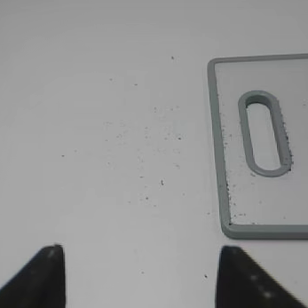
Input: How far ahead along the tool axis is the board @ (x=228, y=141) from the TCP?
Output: I'd say 12.1 inches.
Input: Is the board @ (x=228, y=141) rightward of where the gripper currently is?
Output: yes
